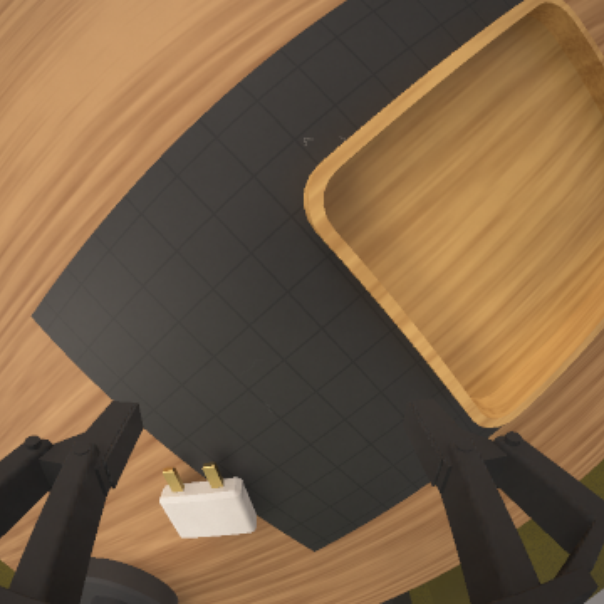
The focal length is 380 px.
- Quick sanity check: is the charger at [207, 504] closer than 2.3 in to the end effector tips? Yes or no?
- no
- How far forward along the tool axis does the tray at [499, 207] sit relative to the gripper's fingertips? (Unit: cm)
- 5.3 cm
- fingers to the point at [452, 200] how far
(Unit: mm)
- 111 mm
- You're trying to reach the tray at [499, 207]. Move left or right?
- right
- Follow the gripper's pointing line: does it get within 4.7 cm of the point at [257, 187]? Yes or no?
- no
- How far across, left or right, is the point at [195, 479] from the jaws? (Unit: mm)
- left 42 mm
